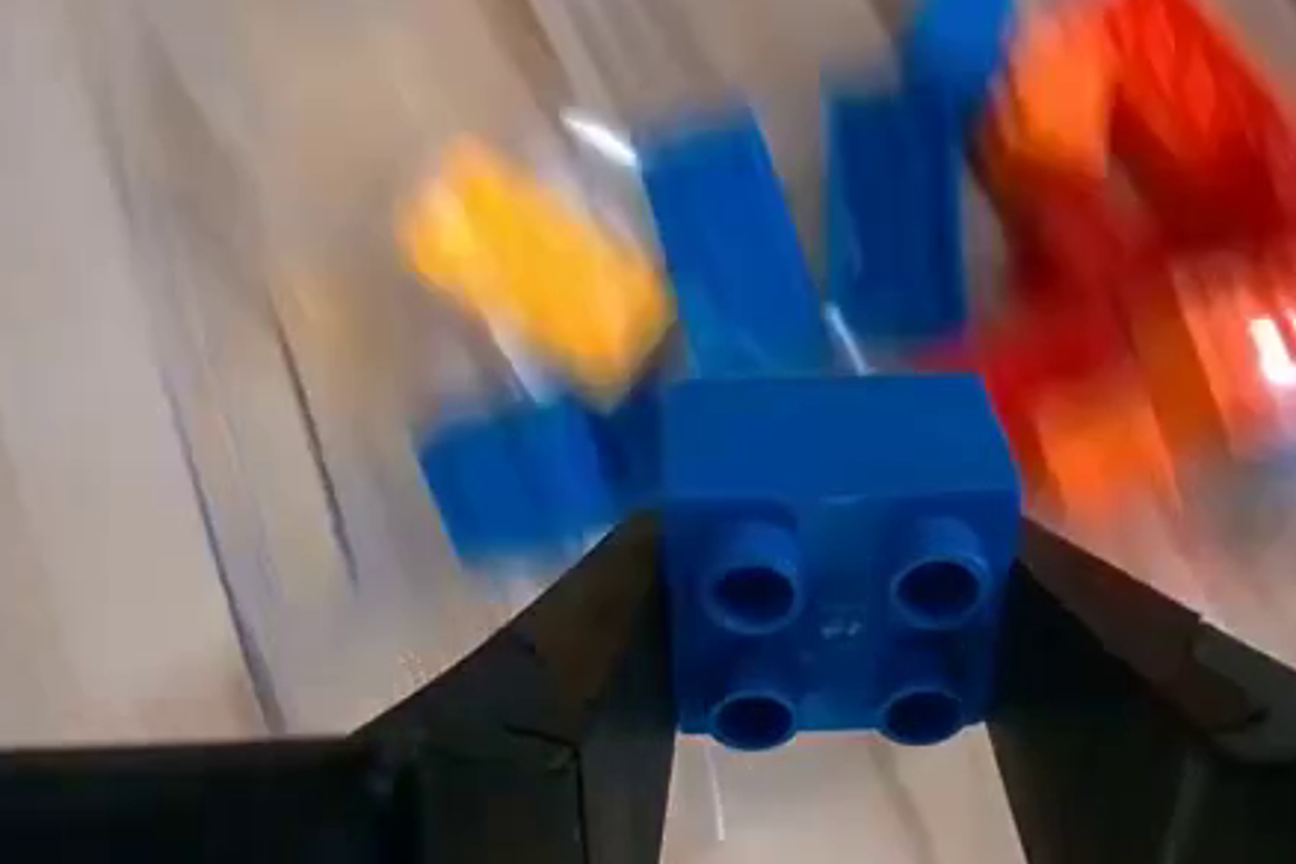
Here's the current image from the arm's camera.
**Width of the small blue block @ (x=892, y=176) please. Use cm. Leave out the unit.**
3.4

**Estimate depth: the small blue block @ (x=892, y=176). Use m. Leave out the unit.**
0.240

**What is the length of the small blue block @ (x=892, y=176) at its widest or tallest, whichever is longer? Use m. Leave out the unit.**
0.064

